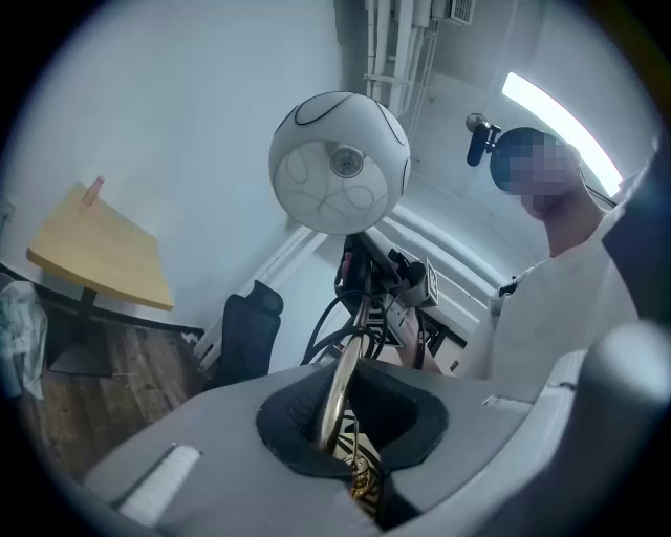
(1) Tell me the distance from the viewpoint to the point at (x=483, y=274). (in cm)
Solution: Roughly 92.3 cm
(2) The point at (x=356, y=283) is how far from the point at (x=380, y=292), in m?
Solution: Roughly 0.035 m
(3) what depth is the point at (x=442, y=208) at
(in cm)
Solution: Roughly 101.9 cm
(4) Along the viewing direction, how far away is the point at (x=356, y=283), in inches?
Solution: Roughly 8.9 in
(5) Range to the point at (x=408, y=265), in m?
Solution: Roughly 0.224 m
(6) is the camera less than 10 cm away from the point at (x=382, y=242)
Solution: No
